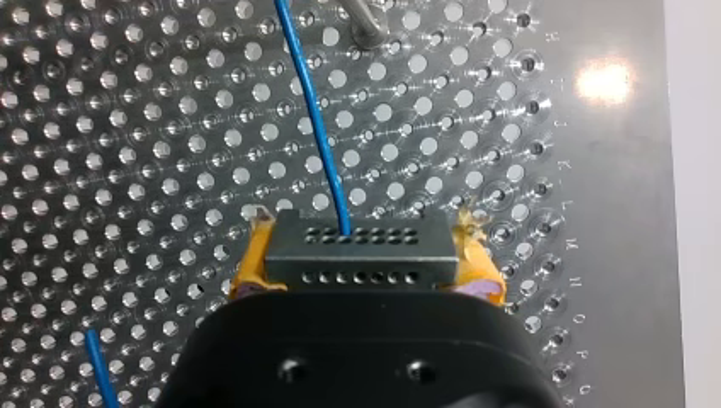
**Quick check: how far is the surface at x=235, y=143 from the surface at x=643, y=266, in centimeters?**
About 21.7 centimeters

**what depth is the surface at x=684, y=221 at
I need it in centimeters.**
About 25.6 centimeters

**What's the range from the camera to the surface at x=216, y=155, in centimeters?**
About 27.2 centimeters

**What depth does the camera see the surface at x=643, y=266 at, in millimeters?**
About 256 millimeters

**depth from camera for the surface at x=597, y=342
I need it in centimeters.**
About 26.7 centimeters

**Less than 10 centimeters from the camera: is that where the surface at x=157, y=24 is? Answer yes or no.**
No

